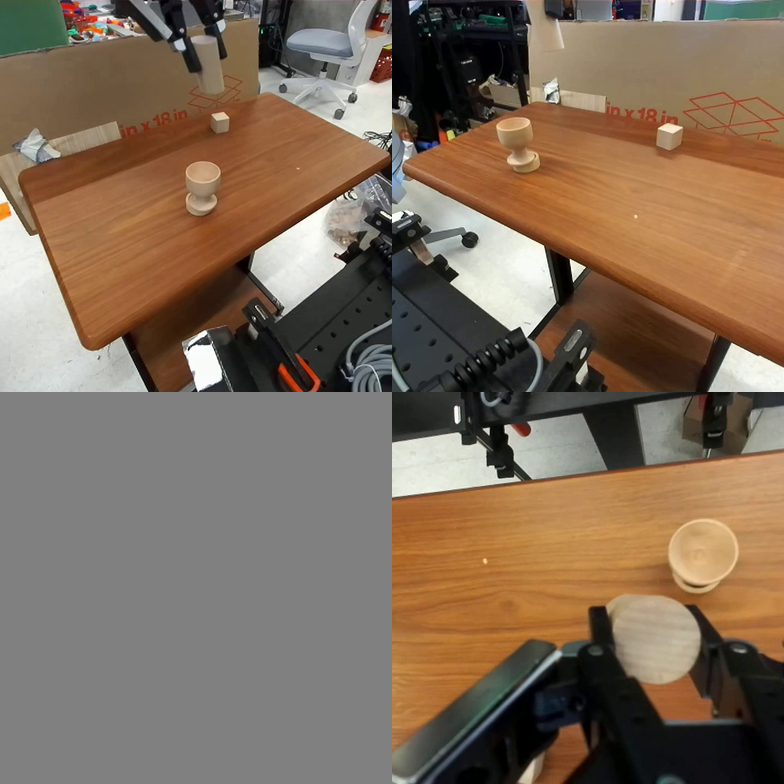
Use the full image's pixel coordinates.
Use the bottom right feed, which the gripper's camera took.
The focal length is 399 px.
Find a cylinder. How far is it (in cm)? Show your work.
Pixel: (657, 641)
Opposite edges: (647, 594), (667, 683)
Size in the image = √((667 - 647)² + (683 - 594)²) = 91 px
True size ≈ 3.1 cm
Depth = focal length × true size / size in the image = 399 × 3.1 / 91 = 13.6 cm
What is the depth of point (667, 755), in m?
0.073
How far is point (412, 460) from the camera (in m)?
1.263
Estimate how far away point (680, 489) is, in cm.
35.1
